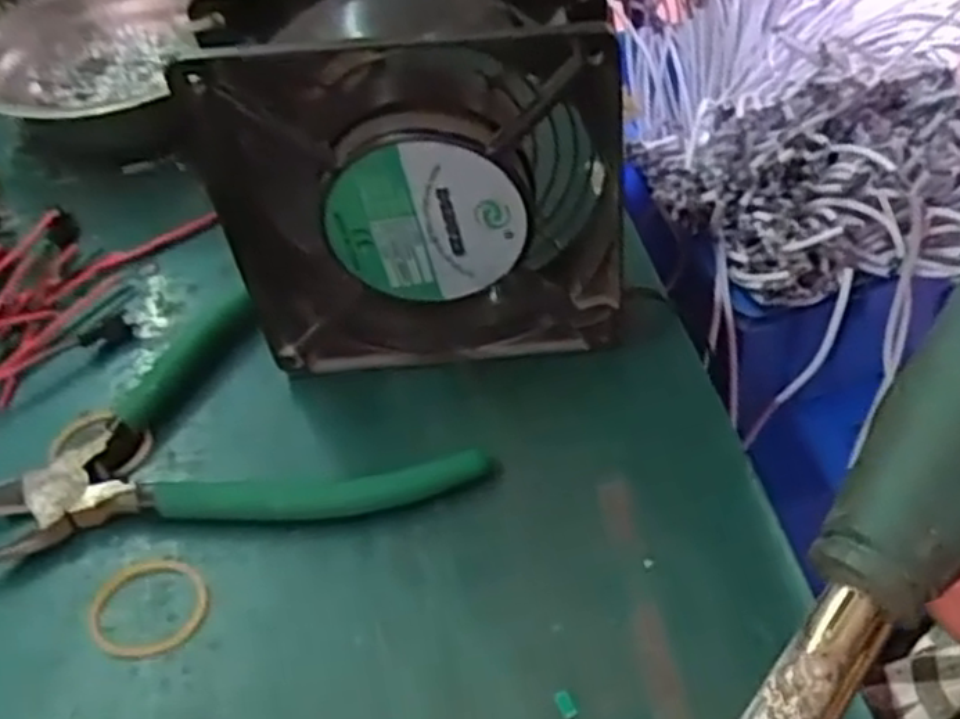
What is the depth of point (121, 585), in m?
0.27
